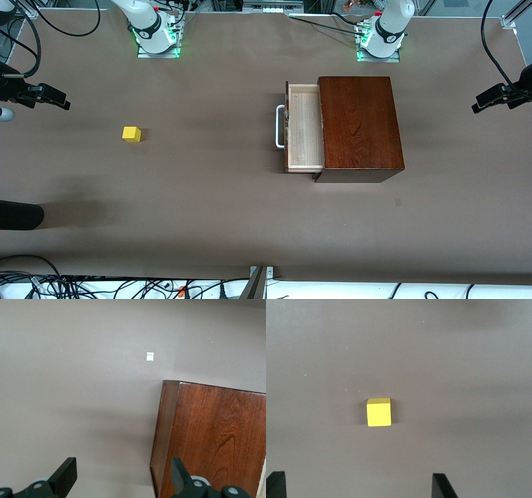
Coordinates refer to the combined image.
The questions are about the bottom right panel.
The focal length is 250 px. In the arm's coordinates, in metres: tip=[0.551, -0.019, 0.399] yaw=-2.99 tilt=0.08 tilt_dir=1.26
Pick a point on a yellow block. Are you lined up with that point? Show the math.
Yellow block: at (377, 413)
Spot straight below the gripper: (377, 382)
Offset right in the image ≈ 0.002 m
Offset up in the image ≈ -0.057 m
Image right, in the arm's axes = (cos(yaw), sin(yaw)) = (cos(-2.99), sin(-2.99)) = (-0.989, -0.151)
Image up, in the arm's axes = (-sin(yaw), cos(yaw)) = (0.151, -0.989)
Move = offset right × image right + offset up × image up = 0.002 × (-0.989, -0.151) + (-0.057) × (0.151, -0.989) = (-0.011, 0.056) m
Target = tip + move = (0.551, -0.019) + (-0.011, 0.056) = (0.540, 0.037) m
Distance to move = √((-0.011)² + 0.056²) = 0.057 m
Lined up (within 0.02 m)? 0.057 ≥ 0.02, so no
